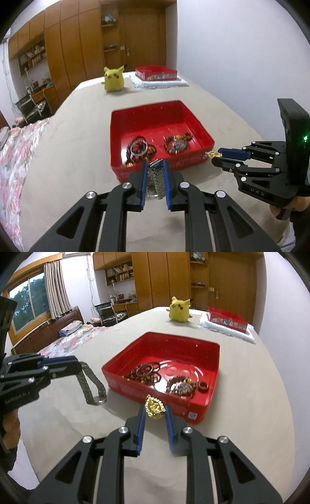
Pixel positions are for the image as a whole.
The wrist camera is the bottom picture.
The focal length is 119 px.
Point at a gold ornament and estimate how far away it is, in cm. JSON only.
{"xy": [155, 406], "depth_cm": 12.5}
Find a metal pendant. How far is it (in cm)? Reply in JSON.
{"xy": [182, 388], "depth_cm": 27.5}
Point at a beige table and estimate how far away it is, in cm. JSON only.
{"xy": [242, 388], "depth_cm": 26.7}
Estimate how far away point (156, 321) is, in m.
0.689
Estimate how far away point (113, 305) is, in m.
2.372
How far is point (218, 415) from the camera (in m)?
0.222
